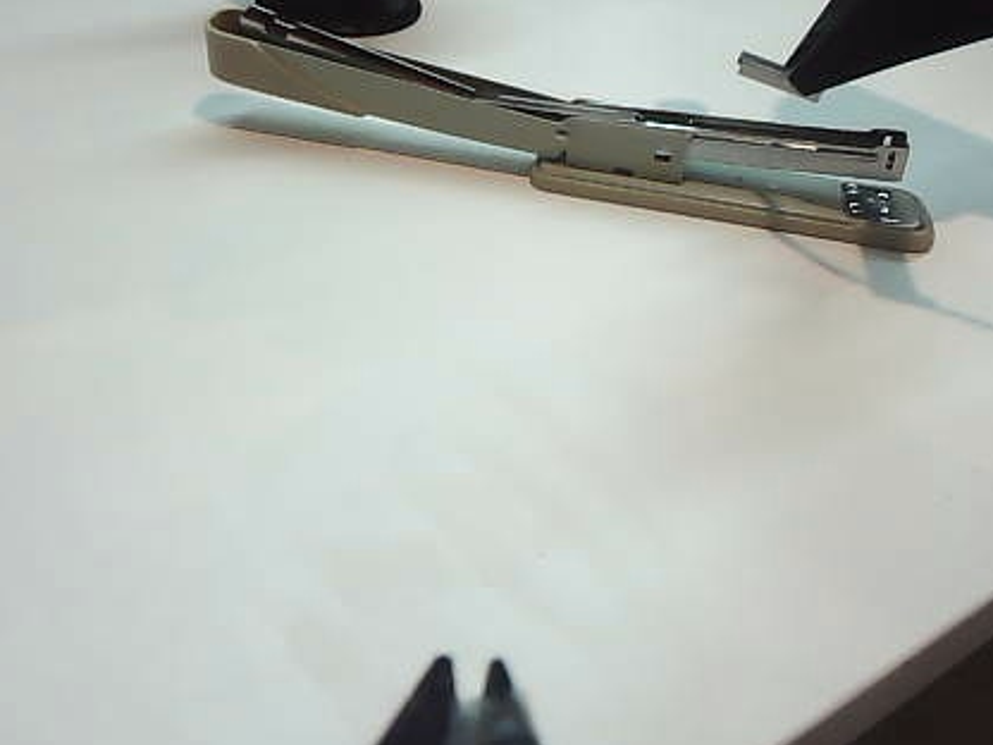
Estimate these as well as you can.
If I'm looking through this camera, how far away is the stapler near (750, 173) in centimeters? Format: JSON
Answer:
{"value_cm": 43.9}
What lateral offset do the fingertips have to make up to be aligned with the stapler near (750, 173) in centimeters? Format: JSON Count right as positive.
Answer:
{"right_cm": 7.9}
